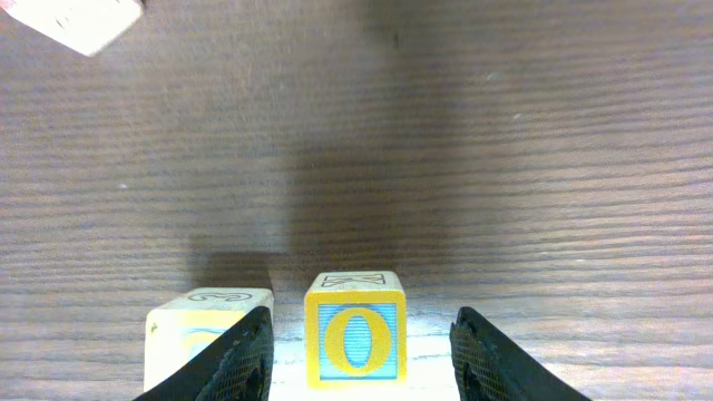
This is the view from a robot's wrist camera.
Q1. How far away does the spot at column 618, row 301 sit from the point where this was shot (meters)? Round it. Number only.
A1. 0.13

Q2. How much distance separates the camera from the spot at column 182, row 350 (meters)? Round it. Number only.
A2. 0.10

Q3. The spot at column 69, row 139 is how far from the camera (meters)? Round it. Number only.
A3. 0.14

